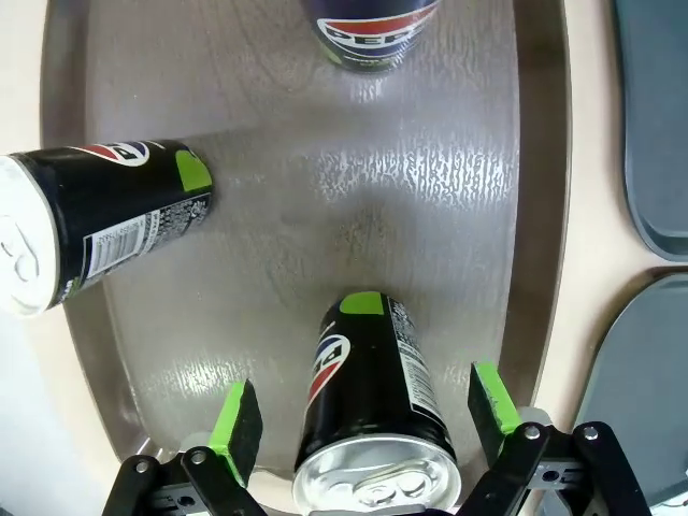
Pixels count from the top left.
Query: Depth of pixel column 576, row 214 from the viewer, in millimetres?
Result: The depth is 194 mm.
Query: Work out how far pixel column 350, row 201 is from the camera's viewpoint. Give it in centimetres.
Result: Looks like 19.6 cm.
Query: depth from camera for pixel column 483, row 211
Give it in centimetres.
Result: Looks like 19.4 cm.
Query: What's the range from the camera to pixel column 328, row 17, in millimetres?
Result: 100 mm, roughly.
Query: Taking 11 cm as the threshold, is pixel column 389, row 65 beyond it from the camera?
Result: Yes.
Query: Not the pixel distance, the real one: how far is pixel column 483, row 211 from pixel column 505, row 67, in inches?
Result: I'd say 3.1 in.
